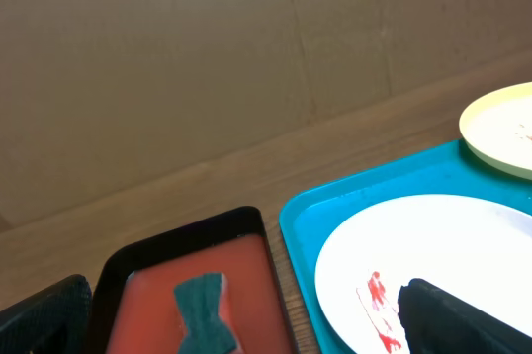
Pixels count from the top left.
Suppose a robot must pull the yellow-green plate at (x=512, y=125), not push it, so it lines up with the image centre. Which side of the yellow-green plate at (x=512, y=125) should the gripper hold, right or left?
left
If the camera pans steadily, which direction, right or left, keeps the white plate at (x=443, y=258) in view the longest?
right
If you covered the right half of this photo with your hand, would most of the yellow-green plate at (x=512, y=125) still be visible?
no
